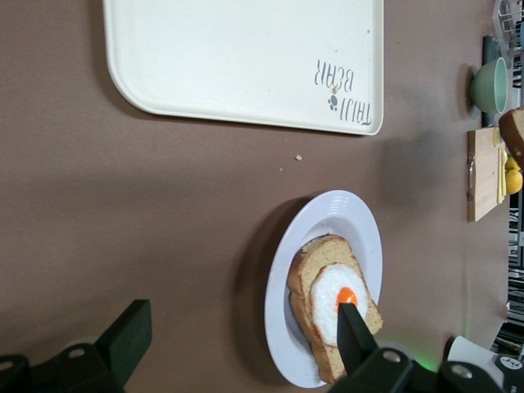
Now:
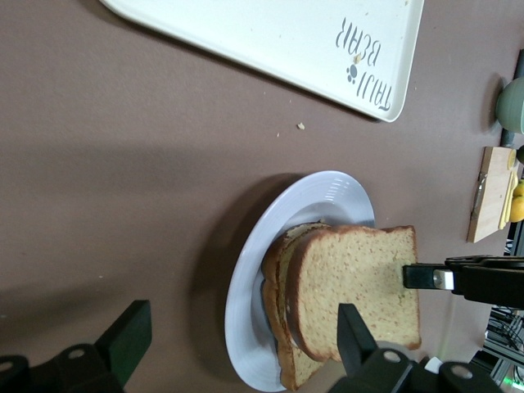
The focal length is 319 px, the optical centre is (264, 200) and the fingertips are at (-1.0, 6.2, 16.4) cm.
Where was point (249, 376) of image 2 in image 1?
[291, 375]
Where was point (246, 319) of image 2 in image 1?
[283, 328]
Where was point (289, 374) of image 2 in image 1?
[326, 369]
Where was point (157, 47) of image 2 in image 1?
[177, 126]
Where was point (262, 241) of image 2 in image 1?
[285, 260]
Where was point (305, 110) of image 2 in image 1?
[300, 143]
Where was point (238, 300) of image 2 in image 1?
[274, 311]
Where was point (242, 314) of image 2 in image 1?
[279, 323]
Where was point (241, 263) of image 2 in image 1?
[271, 281]
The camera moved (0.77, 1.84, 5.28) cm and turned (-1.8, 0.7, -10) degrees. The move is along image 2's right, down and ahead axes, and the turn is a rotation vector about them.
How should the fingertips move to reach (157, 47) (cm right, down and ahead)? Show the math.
Same point in image 1: (177, 126)
Lens distortion: small
Corrected for the turn = (177, 126) rotated by (1.8, -0.7, 10) degrees = (187, 101)
Parallax in y = 101 - 47 = 54 px
Pixels from centre = 101 - 200 = -99 px
Depth = (focal length * move down - pixels from centre * move ahead) / parallax = (319 * 1.84 - (-99) * 5.28) / 54 = (586.96 - (-522.72)) / 54 = 1109.68 / 54 = 20.5 cm
Right of the camera = (x - centre x) * depth / focal length = (157 - 264) * 20.5 / 319 = -6.9 cm
Down from the camera = (y - centre y) * depth / focal length = (47 - 200) * 20.5 / 319 = -9.8 cm
From the fingertips = (right, down, depth) - fingertips = (-6.9, -9.8, 20.5) - (-1.0, 6.2, 16.4) = (-5.9, -16.0, 4.1) cm
Is that point where the fingertips would close? no
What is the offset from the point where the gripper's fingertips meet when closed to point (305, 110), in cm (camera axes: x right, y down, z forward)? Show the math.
Same point in image 1: (300, 143)
Lens distortion: small
Corrected for the turn = (300, 143) rotated by (1.8, -0.7, 10) degrees = (307, 140)
Parallax in y = 140 - 110 = 30 px
Pixels from centre = 140 - 200 = -60 px
Depth = (focal length * move down - pixels from centre * move ahead) / parallax = (319 * 1.84 - (-60) * 5.28) / 30 = (586.96 - (-316.8)) / 30 = 903.76 / 30 = 30.1 cm
Right of the camera = (x - centre x) * depth / focal length = (305 - 264) * 30.1 / 319 = 3.9 cm
Down from the camera = (y - centre y) * depth / focal length = (110 - 200) * 30.1 / 319 = -8.5 cm
From the fingertips = (right, down, depth) - fingertips = (3.9, -8.5, 30.1) - (-1.0, 6.2, 16.4) = (4.9, -14.7, 13.7) cm
Is that point where the fingertips would close? no
